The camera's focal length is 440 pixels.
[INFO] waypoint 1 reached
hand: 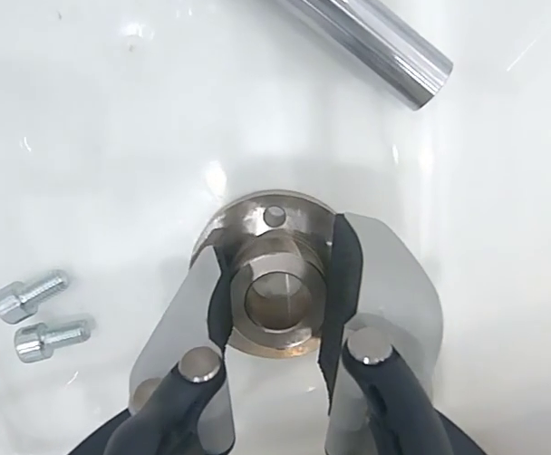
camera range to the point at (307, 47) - 12.5 cm.
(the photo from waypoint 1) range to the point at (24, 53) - 13.0 cm.
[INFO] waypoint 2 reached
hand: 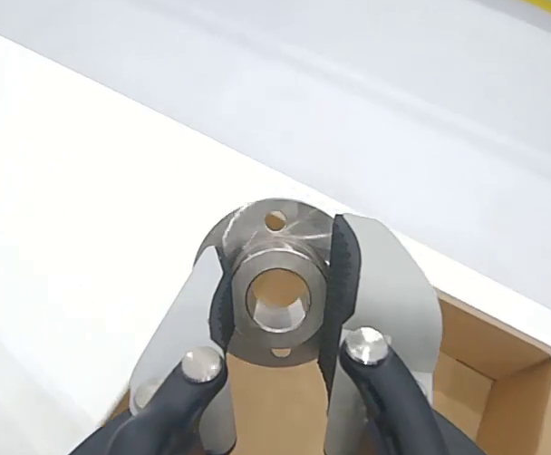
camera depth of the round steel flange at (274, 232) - 12.7 cm.
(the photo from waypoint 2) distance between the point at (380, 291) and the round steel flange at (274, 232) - 4.1 cm.
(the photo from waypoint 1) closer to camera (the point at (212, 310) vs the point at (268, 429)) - The point at (212, 310).
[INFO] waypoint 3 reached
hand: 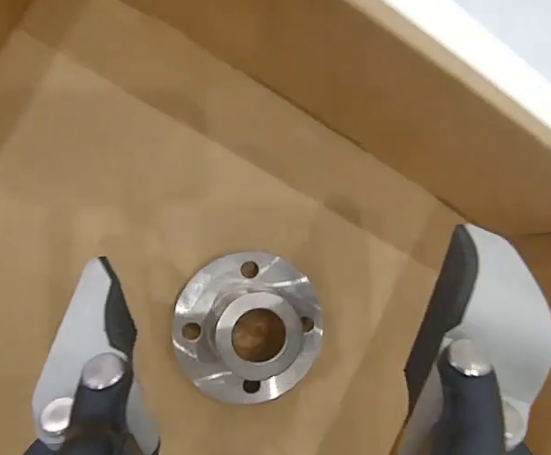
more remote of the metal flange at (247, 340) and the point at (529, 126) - The metal flange at (247, 340).
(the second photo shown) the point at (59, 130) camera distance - 38.5 cm.
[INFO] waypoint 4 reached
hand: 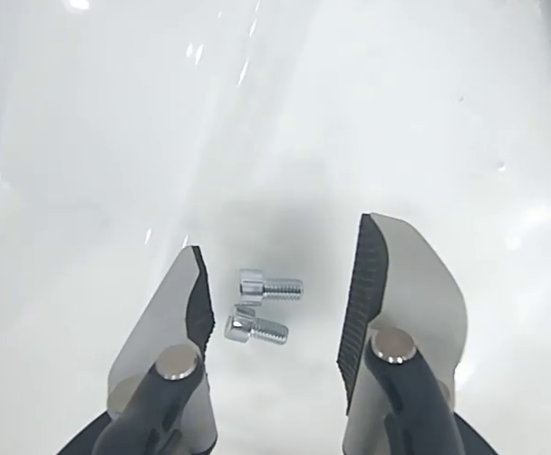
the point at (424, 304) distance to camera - 9.3 cm.
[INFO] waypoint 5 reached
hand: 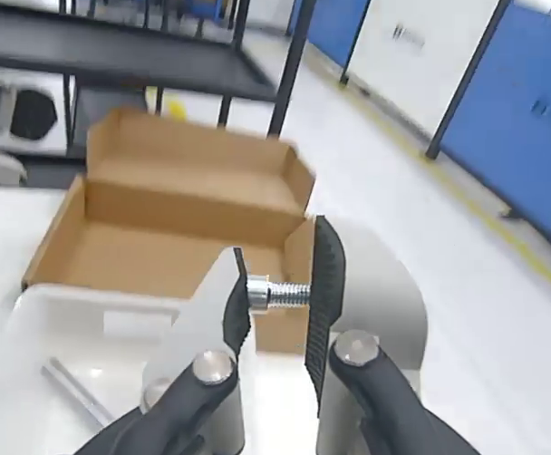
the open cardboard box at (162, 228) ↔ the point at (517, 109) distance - 190.5 cm.
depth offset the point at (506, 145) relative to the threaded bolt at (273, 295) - 186.5 cm.
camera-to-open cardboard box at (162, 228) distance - 61.1 cm.
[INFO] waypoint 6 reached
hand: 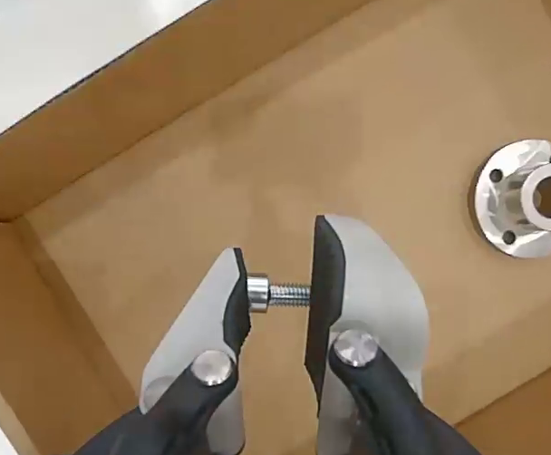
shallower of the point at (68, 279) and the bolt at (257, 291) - The bolt at (257, 291).
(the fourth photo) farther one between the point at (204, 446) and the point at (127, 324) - The point at (127, 324).
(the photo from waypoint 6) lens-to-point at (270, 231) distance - 20.5 cm.
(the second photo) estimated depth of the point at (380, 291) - 9.6 cm.
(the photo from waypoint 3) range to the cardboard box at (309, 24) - 11.4 cm.
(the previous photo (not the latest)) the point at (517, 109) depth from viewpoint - 192.2 cm.
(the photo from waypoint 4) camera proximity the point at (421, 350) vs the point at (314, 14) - The point at (421, 350).
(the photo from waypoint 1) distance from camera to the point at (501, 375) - 15.4 cm.
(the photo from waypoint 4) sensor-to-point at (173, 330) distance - 9.5 cm.
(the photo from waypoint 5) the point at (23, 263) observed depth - 50.1 cm.
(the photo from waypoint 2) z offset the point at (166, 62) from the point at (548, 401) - 90.3 cm.
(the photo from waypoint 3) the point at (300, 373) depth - 15.5 cm.
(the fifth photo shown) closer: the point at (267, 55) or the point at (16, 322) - The point at (16, 322).
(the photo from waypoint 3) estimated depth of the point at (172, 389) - 15.2 cm.
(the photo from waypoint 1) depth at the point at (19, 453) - 17.1 cm.
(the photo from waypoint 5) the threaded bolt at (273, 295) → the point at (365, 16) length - 327.9 cm.
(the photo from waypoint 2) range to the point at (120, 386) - 28.7 cm.
